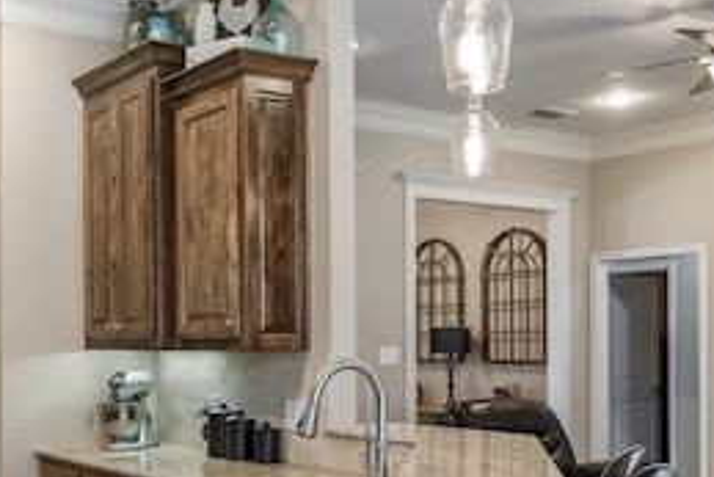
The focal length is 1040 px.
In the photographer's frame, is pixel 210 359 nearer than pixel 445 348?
Yes

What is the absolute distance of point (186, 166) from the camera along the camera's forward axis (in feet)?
14.1

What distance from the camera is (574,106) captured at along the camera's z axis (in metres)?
7.32

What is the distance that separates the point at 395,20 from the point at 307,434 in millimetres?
3489

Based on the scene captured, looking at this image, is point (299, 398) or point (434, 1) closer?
point (299, 398)

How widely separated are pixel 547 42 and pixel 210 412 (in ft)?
9.26

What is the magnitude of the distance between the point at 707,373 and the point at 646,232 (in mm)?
1158

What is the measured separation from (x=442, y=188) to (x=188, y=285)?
3497 mm

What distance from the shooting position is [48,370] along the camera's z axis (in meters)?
4.66

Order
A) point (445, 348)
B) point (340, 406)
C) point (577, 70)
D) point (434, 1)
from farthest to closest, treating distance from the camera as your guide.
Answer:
point (445, 348) > point (577, 70) > point (434, 1) > point (340, 406)

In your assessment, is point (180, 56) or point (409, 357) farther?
point (409, 357)

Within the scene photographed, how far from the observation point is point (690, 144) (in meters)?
7.84

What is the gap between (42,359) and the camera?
465cm

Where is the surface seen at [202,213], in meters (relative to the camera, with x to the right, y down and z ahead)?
(-0.62, -0.10, 4.20)

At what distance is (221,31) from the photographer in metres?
4.30

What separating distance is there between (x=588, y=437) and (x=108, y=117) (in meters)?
4.98

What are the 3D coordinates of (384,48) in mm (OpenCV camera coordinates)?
(137, -1025, 5928)

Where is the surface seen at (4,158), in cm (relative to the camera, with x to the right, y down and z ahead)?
(-158, -36, 464)

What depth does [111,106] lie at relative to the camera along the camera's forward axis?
184 inches

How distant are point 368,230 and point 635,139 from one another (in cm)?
237

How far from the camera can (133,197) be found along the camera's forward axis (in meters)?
4.49

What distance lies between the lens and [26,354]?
4596 mm

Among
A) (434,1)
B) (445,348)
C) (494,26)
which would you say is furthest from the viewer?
(445,348)
